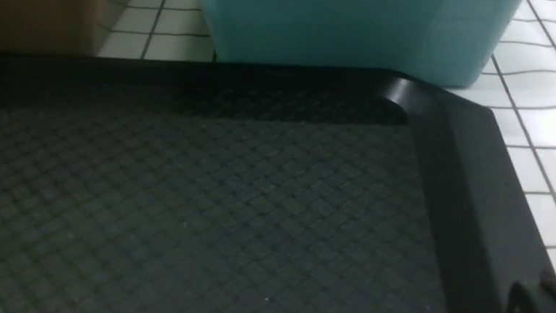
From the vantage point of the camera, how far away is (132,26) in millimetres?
463

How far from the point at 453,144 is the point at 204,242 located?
0.131m

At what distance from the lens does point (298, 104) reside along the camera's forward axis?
1.280ft

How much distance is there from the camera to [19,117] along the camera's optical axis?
0.380 m

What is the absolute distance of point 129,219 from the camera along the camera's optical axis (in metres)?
0.317

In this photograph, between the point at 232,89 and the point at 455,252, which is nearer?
the point at 455,252

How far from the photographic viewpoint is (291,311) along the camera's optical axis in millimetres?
274

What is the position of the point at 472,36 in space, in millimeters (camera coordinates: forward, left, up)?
(377, -112, 70)

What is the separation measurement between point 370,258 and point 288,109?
122mm

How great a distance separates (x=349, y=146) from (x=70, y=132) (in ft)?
0.504

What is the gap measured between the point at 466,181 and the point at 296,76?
138mm

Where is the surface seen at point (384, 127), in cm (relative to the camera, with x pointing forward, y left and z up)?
(37.3, -6.1, 1.7)

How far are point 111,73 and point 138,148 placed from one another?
2.66 inches

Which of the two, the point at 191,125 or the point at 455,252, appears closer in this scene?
the point at 455,252

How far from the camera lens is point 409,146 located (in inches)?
14.15

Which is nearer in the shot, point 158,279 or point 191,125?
point 158,279

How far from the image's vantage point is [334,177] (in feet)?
1.113

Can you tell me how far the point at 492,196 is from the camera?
29.0cm

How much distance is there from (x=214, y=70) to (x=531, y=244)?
0.216 meters

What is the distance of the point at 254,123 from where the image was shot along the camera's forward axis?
0.376 meters

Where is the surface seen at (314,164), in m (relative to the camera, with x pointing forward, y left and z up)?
(0.348, -0.019, -0.004)
